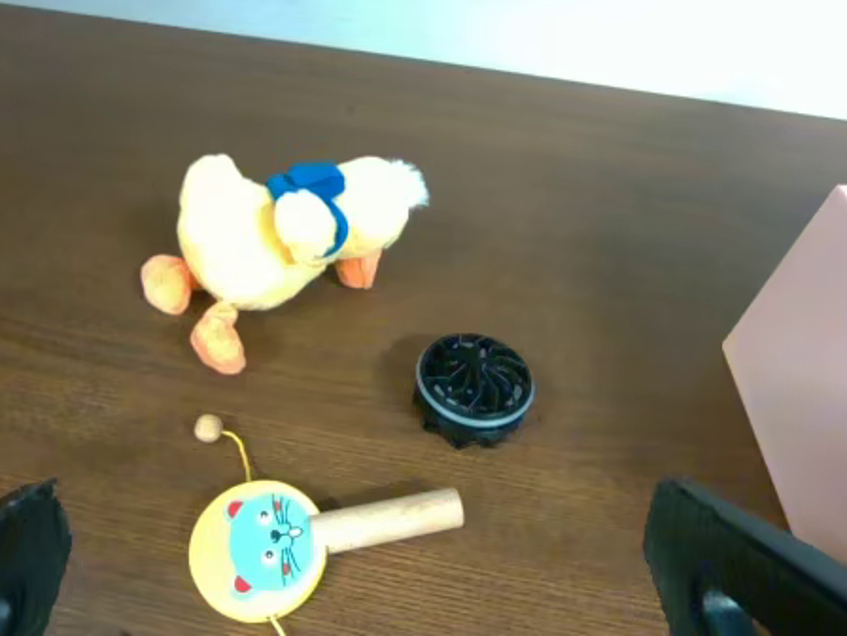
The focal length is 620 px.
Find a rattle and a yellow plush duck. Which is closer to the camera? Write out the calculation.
Rattle: at (265, 538), depth: about 22.1 cm
Yellow plush duck: at (265, 231), depth: about 28.0 cm
Comparison: 22.1 < 28.0
Closer to the camera: rattle
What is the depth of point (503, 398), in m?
0.265
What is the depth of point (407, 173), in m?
0.312
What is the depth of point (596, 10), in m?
0.532
